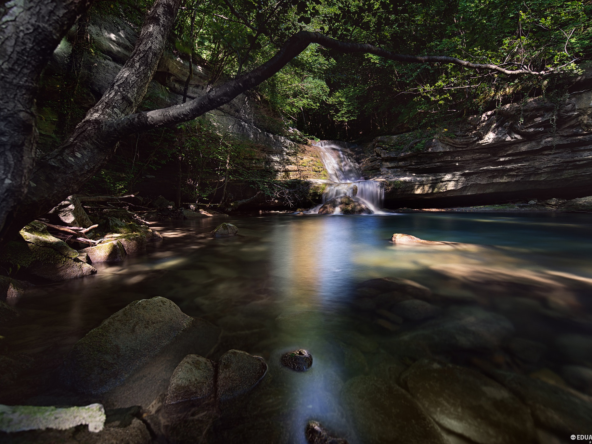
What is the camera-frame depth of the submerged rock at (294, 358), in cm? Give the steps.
Edge pixels: (280, 360), (312, 360)
Physical size across the view ≈ 22.9 cm
Size in the image = 312 - 280 = 32 px
Focal length ≈ 240 px
Distance = focal length × physical size / size in the image = 240 × 22.9 / 32 = 171.8 cm
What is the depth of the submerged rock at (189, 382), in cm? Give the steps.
Edge pixels: (189, 354), (189, 400)
Physical size across the view ≈ 27.1 cm
Size in the image = 400 - 354 = 46 px
Distance = focal length × physical size / size in the image = 240 × 27.1 / 46 = 141.4 cm
